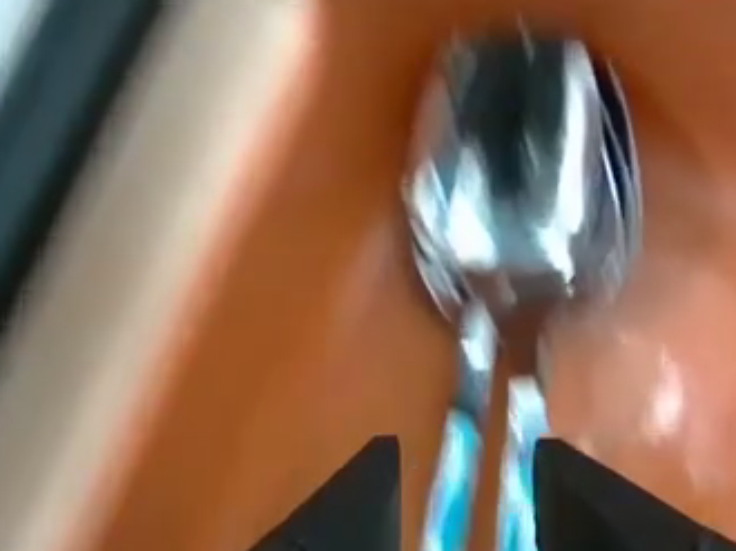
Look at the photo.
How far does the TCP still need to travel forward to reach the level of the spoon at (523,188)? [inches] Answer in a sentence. Ignoring sideways offset, the spoon at (523,188) is ahead of the fingertips along the approach axis by 1.7in.
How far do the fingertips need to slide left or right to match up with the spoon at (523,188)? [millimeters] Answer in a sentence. The left/right gap between the gripper fingers and the spoon at (523,188) measures 13mm to the right.
